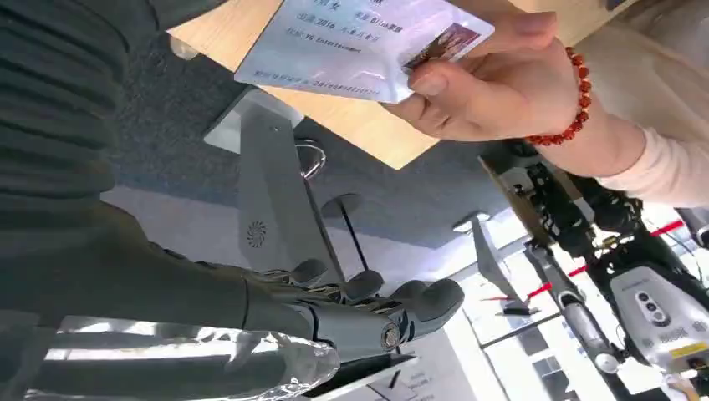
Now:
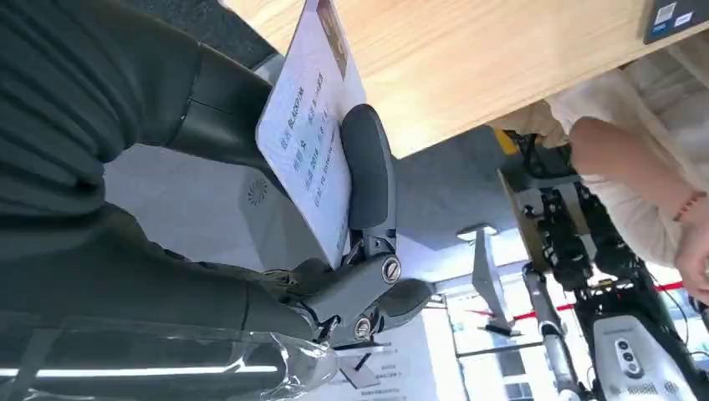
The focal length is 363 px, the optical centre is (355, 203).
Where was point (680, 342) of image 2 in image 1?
[695, 280]
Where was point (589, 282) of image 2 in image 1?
[594, 244]
